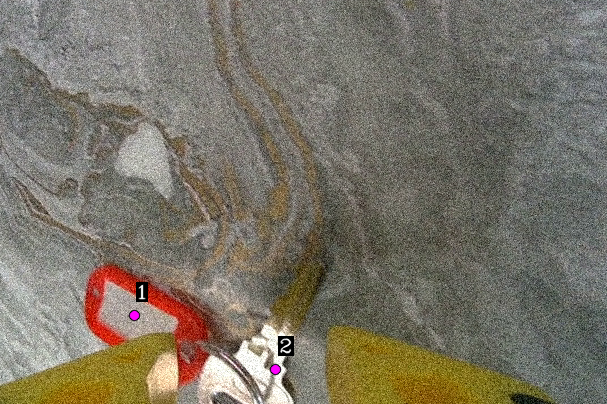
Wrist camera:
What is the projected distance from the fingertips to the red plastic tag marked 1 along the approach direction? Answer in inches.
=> about 1.3 inches
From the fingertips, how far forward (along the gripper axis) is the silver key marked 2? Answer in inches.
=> about 0.4 inches
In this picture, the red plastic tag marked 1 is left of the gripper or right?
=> left
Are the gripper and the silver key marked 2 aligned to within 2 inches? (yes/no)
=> yes
